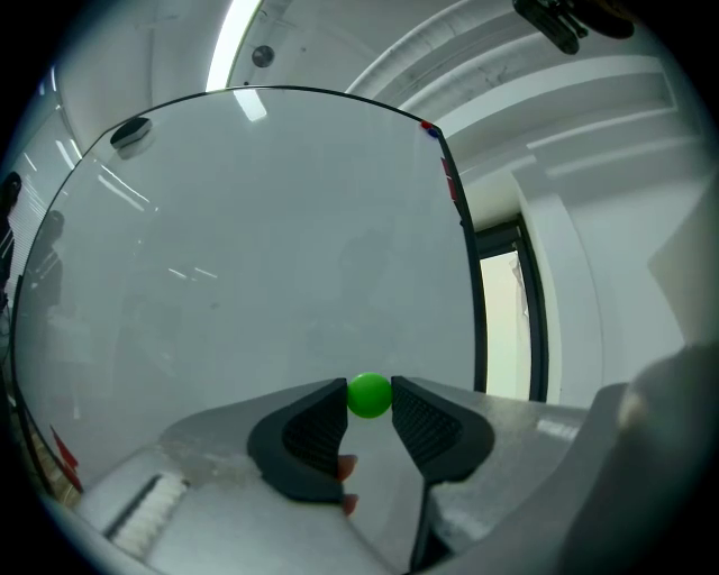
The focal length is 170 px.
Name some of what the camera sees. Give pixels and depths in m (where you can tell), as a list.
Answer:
- small dark block [134,133]
- whiteboard [260,258]: 0.133 m
- green magnet [369,395]: 0.105 m

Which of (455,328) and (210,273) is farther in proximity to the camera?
(455,328)

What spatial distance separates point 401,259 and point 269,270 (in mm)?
127

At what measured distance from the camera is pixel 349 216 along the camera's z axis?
0.167 metres

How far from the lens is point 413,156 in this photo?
23.0 cm

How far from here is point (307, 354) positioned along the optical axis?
0.413 feet

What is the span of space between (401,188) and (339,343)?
201 millimetres

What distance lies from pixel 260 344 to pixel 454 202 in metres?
0.299

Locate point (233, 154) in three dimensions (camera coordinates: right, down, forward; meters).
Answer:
(-0.167, -0.170, 0.147)

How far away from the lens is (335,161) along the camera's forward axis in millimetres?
183

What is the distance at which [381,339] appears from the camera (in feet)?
0.477

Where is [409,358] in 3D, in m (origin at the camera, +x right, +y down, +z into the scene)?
(0.041, 0.065, 0.148)

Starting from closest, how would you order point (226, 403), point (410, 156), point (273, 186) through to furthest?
point (226, 403) < point (273, 186) < point (410, 156)

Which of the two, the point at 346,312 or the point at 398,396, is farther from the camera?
the point at 346,312

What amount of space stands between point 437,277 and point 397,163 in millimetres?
178

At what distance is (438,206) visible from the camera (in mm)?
211

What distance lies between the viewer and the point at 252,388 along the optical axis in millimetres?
107

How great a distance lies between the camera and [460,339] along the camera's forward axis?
0.169m
